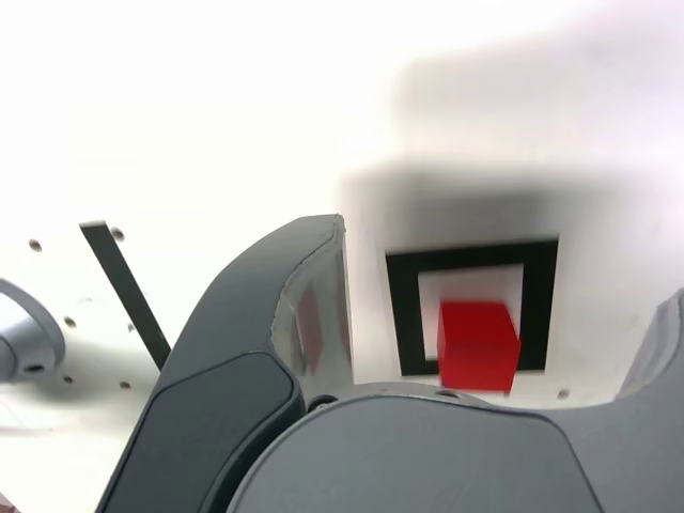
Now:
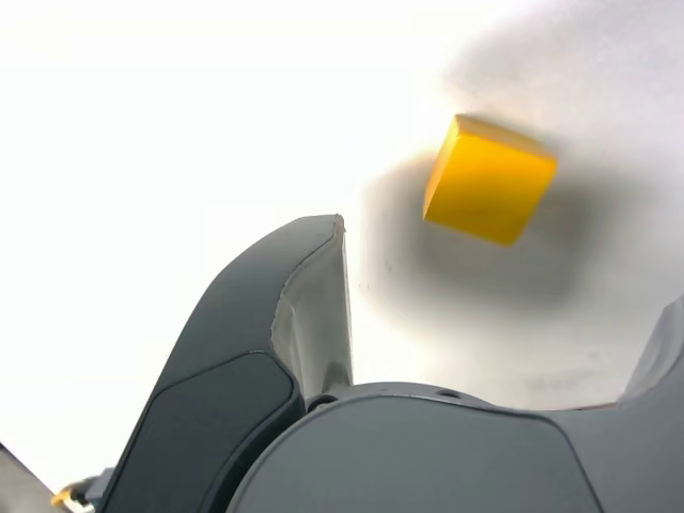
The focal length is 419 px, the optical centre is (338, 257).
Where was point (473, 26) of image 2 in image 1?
out of view
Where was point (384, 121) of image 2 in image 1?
out of view
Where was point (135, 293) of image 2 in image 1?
out of view
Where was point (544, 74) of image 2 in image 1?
out of view
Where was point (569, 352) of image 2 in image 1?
[511, 162]
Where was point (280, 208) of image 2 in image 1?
out of view
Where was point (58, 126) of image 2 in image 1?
out of view
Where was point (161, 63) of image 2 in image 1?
out of view
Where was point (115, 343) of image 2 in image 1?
out of view
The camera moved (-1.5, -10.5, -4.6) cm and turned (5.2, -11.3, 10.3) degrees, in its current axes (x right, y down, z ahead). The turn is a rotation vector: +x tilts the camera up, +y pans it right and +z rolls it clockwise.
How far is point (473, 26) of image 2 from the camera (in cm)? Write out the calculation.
Match in image 1: out of view, so can't triangulate
Depth ≈ 17.4 cm
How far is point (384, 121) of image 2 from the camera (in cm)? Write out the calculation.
Match in image 1: out of view, so can't triangulate
Depth ≈ 20.0 cm
